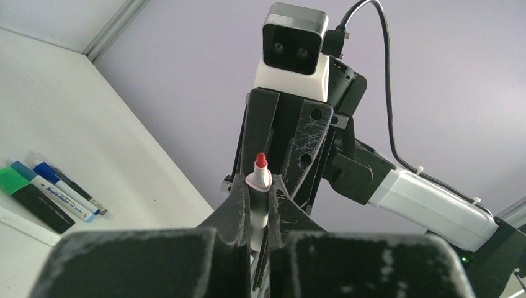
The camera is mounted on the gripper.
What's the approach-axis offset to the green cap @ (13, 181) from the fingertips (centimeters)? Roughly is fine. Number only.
10
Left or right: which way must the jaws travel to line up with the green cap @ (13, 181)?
left
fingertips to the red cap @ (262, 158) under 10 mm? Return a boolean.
false
